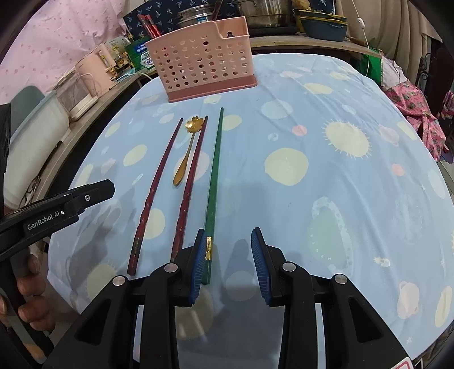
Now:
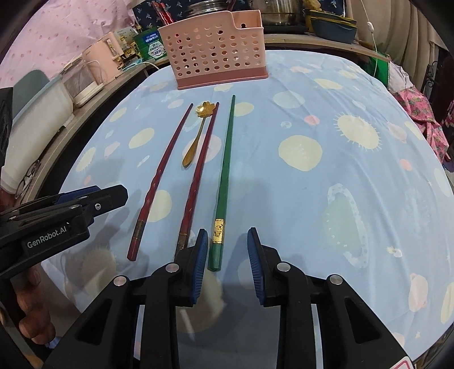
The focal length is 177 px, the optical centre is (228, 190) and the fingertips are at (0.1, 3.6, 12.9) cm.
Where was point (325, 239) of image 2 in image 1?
[308, 253]
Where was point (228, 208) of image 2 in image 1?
[216, 226]
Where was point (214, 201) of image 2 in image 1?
[203, 219]
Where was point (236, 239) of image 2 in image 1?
[232, 247]
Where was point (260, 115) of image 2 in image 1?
[248, 128]
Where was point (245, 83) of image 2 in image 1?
[235, 93]
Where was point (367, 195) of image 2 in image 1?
[354, 206]
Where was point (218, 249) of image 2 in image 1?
[207, 265]
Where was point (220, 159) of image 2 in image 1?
[208, 176]
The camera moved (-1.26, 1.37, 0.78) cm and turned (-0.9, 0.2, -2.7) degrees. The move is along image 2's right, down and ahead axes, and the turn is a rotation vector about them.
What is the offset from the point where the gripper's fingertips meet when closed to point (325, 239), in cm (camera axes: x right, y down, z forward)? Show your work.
Same point in image 1: (308, 253)
Lens distortion: too large to triangulate
Estimated depth ~ 11.5 cm
Right of the camera ~ 7.3 cm
Down from the camera ~ 3.7 cm
Offset = (right, down, depth) - fingertips = (7.3, 3.7, 11.5) - (0.1, 3.6, 12.9) = (7.2, 0.1, -1.4) cm
Between the fingers? no
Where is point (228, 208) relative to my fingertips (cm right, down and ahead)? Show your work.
Same point in image 1: (216, 226)
Lens distortion: small
Without the rotation = (216, 226) rotated by (0.9, -0.2, 2.7) degrees = (214, 223)
Shift in y = 223 - 208 = 15 px
Pixels from centre = 223 - 190 = 33 px
Depth = (focal length * move down - pixels from centre * move ahead) / shift = (177 * 1.37 - 33 * 0.78) / 15 = (242.49 - 25.74) / 15 = 216.75 / 15 = 14.4 cm
Right of the camera = (x - centre x) * depth / focal length = (228 - 228) * 14.4 / 177 = 0.0 cm
Down from the camera = (y - centre y) * depth / focal length = (208 - 190) * 14.4 / 177 = 1.5 cm
Offset = (right, down, depth) - fingertips = (0.0, 1.5, 14.4) - (0.1, 3.6, 12.9) = (-0.1, -2.1, 1.5) cm
Between the fingers? no
